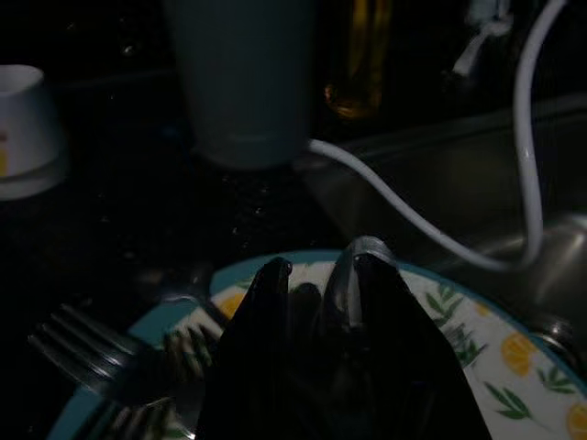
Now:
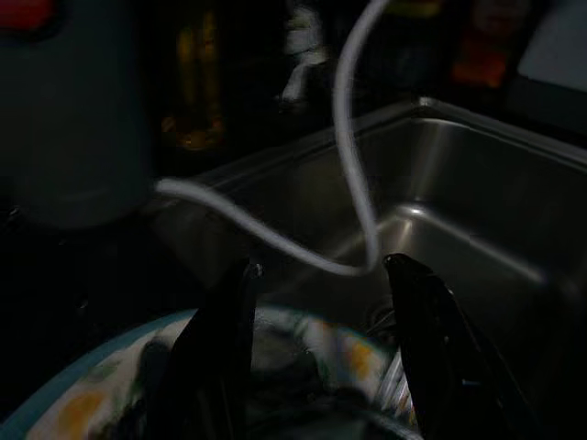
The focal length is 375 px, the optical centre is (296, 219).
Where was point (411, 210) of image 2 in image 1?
[585, 223]
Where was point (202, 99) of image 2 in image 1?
[365, 67]
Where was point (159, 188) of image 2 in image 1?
[311, 148]
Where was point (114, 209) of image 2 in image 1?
[270, 158]
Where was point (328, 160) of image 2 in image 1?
[491, 147]
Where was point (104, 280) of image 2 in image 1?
[252, 218]
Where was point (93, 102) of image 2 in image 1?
[270, 53]
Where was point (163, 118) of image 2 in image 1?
[325, 85]
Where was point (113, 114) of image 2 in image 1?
[284, 67]
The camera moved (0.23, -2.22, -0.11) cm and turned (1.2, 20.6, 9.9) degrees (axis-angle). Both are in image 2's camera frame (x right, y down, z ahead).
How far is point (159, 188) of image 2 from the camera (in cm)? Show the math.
Same point in image 1: (311, 148)
Lens distortion: small
Corrected for the turn = (311, 148) rotated by (-1.2, -20.6, -9.9) degrees = (160, 163)
Parallax in y = 163 − 188 = -25 px
Pixels from centre = 163 − 219 = -56 px
Depth = (focal length × move down − pixels from centre × move ahead) / parallax = (375 × (-2.22) − (-56) × (-0.11)) / (-25) = (-832.5 − 6.16) / (-25) = -838.66 / (-25) = 33.5 cm
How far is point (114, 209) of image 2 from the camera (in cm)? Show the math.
Same point in image 1: (270, 158)
Lens distortion: small
Corrected for the turn = (270, 158) rotated by (-1.2, -20.6, -9.9) degrees = (115, 179)
Parallax in y = 179 − 209 = -30 px
Pixels from centre = 179 − 219 = -40 px
Depth = (focal length × move down − pixels from centre × move ahead) / parallax = (375 × (-2.22) − (-40) × (-0.11)) / (-30) = (-832.5 − 4.4) / (-30) = -836.9 / (-30) = 27.9 cm
